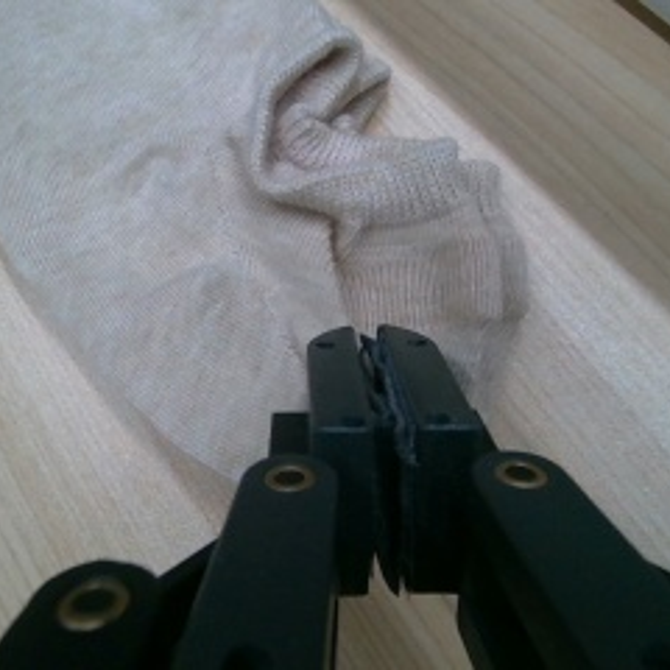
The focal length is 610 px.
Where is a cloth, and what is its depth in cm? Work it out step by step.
Position in the image: (219, 227)
Edges: (16, 278), (386, 70)
Size in pixels = sqrt((386 - 16)^2 + (278 - 70)^2) = 424 px
Actual size: about 9.4 cm
Distance = focal length * actual size / size in pixels = 610 * 9.4 / 424 = 13.5 cm
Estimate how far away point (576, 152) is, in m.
0.128
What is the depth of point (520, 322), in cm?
11.6
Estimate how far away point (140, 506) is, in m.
0.116
